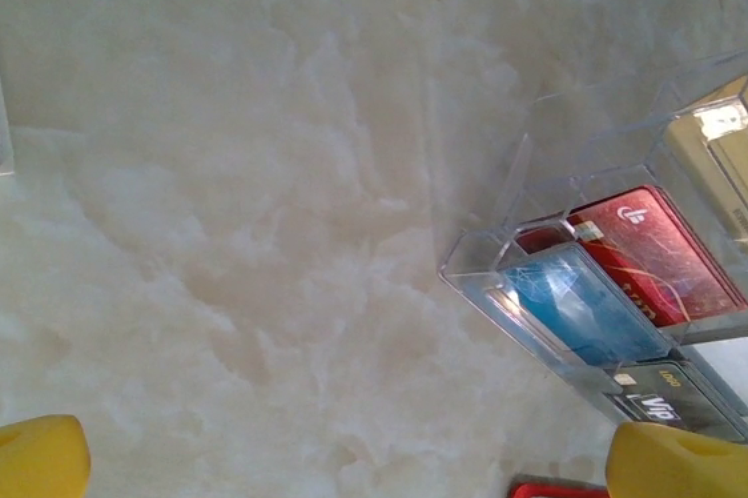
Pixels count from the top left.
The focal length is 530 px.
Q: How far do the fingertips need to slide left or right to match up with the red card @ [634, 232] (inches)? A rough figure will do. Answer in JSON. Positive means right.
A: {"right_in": 4}
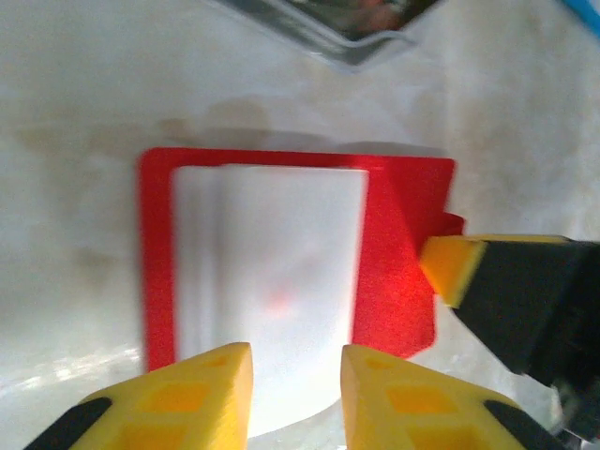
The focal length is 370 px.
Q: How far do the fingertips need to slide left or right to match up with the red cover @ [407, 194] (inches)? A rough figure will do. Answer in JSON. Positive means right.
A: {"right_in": 2}
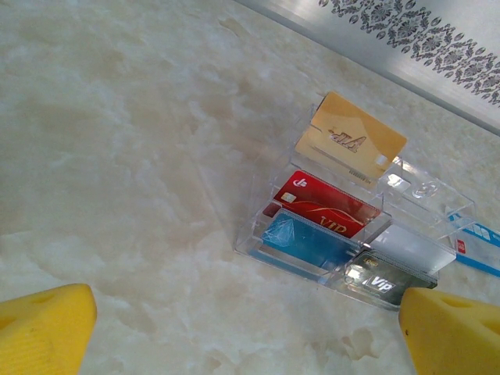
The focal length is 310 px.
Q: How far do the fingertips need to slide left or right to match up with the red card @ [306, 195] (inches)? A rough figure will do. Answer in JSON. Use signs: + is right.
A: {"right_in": 2}
